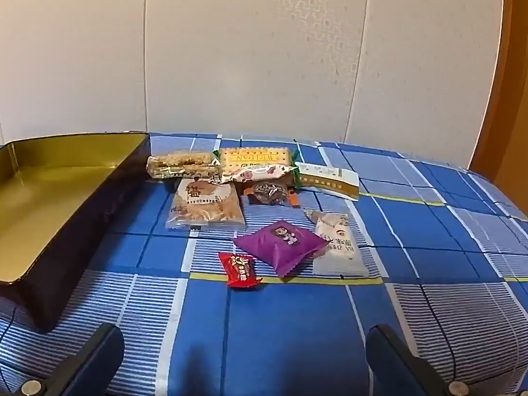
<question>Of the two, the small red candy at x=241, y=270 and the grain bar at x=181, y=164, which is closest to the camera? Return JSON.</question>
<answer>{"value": "small red candy"}</answer>
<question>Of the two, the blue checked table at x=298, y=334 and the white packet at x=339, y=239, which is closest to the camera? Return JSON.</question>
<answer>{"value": "blue checked table"}</answer>
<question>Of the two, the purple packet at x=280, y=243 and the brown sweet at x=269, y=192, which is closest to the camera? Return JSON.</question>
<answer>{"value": "purple packet"}</answer>
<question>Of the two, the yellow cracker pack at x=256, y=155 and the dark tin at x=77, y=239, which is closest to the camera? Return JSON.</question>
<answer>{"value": "dark tin"}</answer>
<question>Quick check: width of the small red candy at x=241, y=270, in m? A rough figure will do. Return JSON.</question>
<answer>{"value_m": 0.02}</answer>
